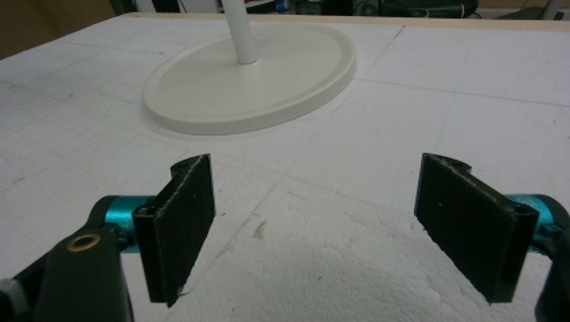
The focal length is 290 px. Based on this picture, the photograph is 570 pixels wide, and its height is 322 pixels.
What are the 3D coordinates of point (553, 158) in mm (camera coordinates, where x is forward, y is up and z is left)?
(156, 1, -144)

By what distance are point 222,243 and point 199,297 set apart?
0.03 metres

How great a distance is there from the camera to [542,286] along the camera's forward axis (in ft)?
0.37

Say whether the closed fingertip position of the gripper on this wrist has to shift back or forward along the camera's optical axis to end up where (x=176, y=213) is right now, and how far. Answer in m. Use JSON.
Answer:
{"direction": "back", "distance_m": 0.036}

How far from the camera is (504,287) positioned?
0.07 meters

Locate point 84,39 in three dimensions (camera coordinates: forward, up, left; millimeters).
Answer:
(512, 215, 354)

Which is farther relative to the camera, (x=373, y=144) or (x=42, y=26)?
(x=42, y=26)

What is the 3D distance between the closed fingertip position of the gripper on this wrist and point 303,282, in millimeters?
49

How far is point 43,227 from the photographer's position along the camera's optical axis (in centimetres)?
17.5

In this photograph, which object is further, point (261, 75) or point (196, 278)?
point (261, 75)

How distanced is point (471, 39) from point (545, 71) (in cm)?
8.0

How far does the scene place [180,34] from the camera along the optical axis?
0.44 m

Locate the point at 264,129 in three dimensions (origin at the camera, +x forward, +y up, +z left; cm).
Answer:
(21.8, 2.3, 1.5)

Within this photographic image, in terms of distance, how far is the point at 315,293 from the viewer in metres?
0.12

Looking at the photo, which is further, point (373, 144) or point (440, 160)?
point (373, 144)

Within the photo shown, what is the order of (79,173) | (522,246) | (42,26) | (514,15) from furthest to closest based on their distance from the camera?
1. (514,15)
2. (42,26)
3. (79,173)
4. (522,246)

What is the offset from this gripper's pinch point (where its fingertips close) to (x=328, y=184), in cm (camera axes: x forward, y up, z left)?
(5.5, -0.7, -1.6)

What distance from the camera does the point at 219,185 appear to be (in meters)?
0.18

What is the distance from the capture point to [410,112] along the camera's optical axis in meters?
0.21

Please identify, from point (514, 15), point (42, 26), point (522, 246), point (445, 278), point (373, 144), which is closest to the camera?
point (522, 246)

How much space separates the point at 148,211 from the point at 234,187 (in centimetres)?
10.8

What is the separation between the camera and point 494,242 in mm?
67

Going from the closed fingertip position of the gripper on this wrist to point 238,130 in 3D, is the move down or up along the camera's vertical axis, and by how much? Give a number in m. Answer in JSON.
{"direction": "up", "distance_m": 0.029}

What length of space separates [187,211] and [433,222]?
75 millimetres

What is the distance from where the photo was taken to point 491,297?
6.8cm

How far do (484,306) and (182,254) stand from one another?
11.2 centimetres

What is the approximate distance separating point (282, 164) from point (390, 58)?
166 mm
